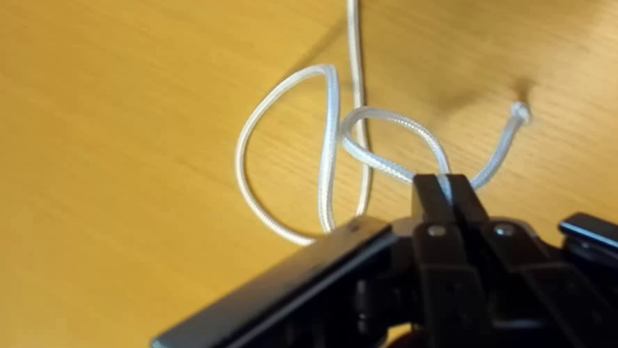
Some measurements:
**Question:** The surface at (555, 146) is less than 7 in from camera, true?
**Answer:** no

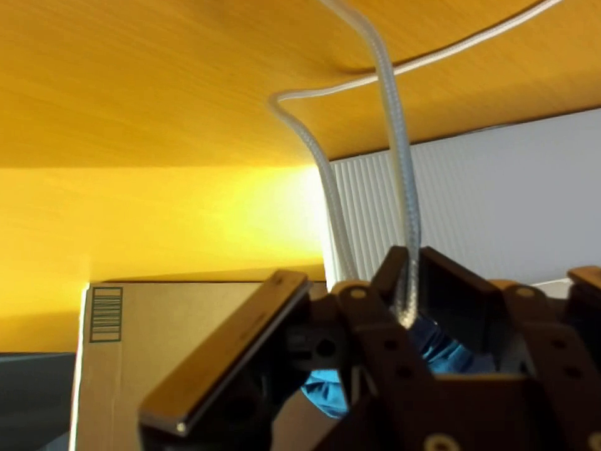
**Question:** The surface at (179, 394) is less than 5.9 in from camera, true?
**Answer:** yes

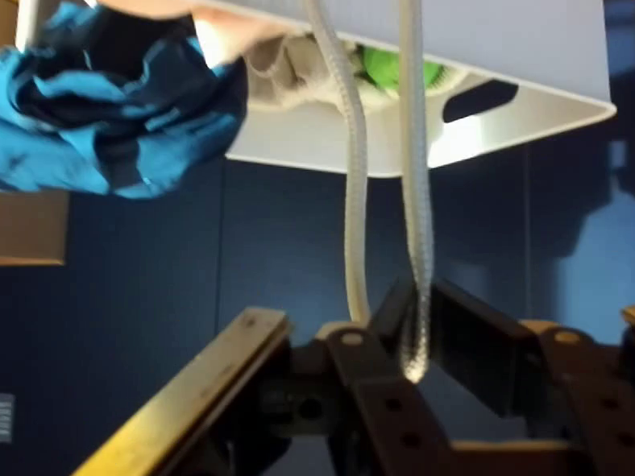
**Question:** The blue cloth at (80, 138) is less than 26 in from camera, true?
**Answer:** yes

